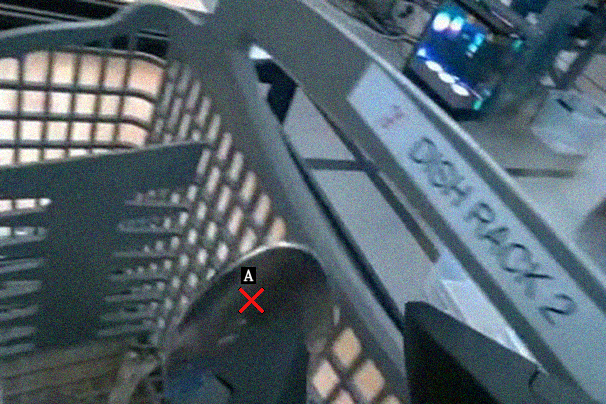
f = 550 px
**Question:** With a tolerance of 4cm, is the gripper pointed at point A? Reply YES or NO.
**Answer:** YES

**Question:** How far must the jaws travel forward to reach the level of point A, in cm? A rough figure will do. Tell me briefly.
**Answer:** To be level with point A, the gripper must still advance 2cm.

